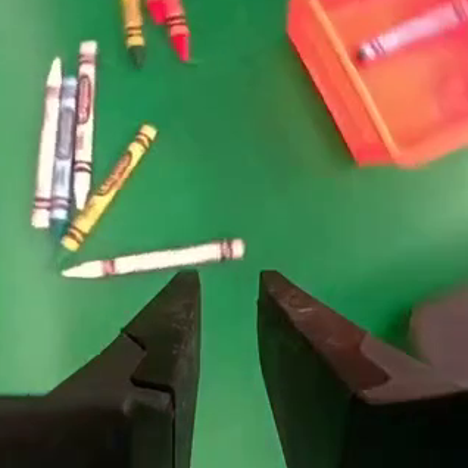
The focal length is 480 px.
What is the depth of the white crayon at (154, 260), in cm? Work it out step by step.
Physical span ~ 9.6 cm
Edges: (62, 273), (244, 248)
Apparent span = sqrt((244 - 62)**2 + (273 - 248)**2) = 184 px
Distance from the camera = focal length * physical span / apparent span = 480 * 9.6 / 184 = 25.0 cm
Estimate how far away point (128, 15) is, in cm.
26.7
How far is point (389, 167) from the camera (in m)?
0.275
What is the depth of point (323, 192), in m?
0.268
